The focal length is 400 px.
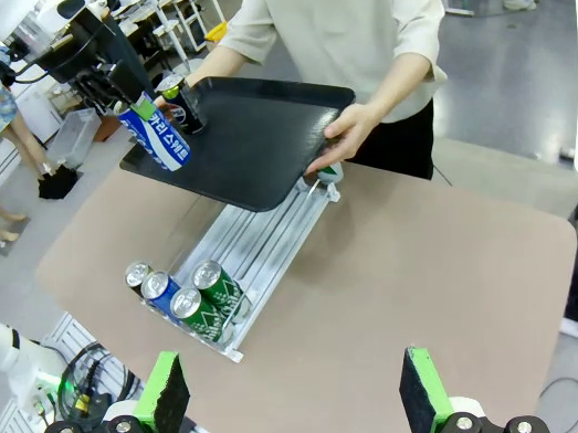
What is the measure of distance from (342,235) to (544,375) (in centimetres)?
42.8

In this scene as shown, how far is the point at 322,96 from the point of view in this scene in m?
0.67

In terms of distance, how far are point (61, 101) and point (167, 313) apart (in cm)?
416.7

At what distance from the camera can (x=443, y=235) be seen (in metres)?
0.67

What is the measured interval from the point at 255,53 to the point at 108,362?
2.748ft

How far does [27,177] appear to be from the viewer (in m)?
3.45

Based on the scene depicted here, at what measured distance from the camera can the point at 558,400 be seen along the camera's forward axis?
113.6 centimetres

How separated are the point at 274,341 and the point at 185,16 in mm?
4180

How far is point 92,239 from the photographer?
966 mm

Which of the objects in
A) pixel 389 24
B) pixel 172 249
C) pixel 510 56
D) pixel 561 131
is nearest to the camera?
pixel 389 24

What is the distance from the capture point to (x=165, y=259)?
32.87 inches

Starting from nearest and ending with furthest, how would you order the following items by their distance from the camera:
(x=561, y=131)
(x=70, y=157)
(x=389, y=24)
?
(x=389, y=24) → (x=561, y=131) → (x=70, y=157)

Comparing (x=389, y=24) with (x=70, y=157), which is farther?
(x=70, y=157)

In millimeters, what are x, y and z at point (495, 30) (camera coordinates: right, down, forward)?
(1589, -1468, 2598)

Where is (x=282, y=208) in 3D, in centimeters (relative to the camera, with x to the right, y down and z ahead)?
(-1.4, -1.7, 81.3)

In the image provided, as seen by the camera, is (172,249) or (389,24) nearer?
(389,24)

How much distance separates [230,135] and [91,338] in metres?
0.67

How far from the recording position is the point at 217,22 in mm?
3883

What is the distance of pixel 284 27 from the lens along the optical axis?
83.7cm

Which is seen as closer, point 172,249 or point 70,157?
point 172,249

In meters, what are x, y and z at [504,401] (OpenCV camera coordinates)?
(0.306, 0.263, 0.471)

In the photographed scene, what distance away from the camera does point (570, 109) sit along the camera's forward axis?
6.306 feet

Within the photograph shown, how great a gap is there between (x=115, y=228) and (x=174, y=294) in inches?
17.09
